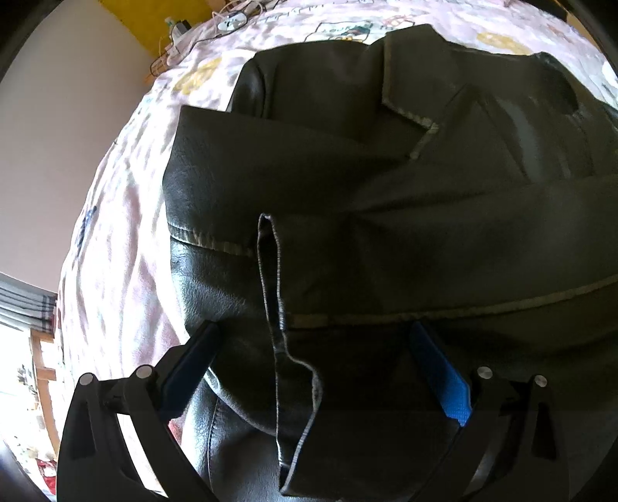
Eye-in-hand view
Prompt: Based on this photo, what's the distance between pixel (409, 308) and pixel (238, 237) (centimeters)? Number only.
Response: 8.2

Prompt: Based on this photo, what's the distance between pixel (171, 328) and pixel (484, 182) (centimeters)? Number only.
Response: 22.6

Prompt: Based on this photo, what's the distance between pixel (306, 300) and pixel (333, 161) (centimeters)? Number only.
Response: 6.2

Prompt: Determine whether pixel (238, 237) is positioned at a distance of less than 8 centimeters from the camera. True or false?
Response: False.

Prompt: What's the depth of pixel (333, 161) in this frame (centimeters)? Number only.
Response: 10.1

